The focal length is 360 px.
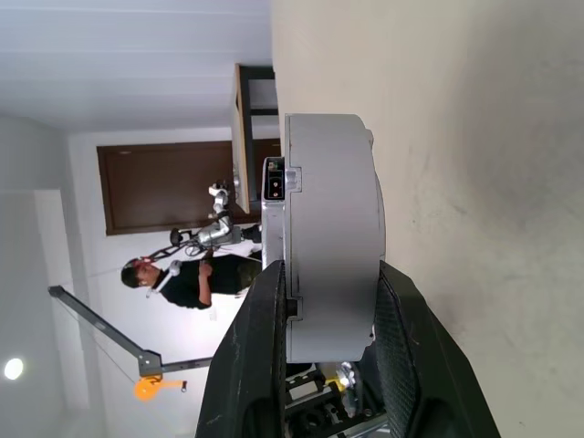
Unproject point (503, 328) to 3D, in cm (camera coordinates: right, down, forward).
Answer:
(10.6, 5.4, 17.4)

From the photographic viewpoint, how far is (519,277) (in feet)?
0.52

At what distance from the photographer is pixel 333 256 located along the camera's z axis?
0.09 m

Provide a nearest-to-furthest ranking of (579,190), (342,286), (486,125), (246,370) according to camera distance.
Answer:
(246,370), (342,286), (579,190), (486,125)

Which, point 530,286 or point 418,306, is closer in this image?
point 418,306

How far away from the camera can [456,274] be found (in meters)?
0.21

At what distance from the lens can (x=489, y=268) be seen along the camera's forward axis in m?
0.18

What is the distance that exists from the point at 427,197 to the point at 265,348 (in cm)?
19.0

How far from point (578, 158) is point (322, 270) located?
110 millimetres

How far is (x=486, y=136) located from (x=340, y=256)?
0.419 ft

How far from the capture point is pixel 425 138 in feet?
0.73

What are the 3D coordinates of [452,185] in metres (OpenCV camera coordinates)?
(0.093, -0.019, 0.203)

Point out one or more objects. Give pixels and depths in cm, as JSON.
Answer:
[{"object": "motor housing", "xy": [333, 237], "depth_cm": 8.8}]

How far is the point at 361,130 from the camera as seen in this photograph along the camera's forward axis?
101 millimetres

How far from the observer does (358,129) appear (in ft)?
0.33

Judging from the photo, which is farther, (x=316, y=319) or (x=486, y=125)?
(x=486, y=125)

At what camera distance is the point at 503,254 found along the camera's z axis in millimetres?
168
